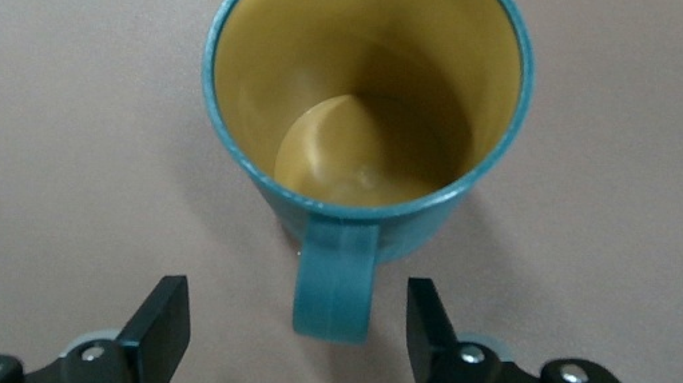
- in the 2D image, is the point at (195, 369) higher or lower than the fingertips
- In the 2D image, the point at (195, 369) appears lower than the fingertips.
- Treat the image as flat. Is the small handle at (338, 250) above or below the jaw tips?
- The small handle at (338, 250) appears above the jaw tips in the image.
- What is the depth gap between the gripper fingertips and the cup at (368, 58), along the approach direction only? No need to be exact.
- 4 cm along the approach axis.
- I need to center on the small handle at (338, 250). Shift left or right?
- Looks like right.
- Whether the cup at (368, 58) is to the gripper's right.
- Yes.
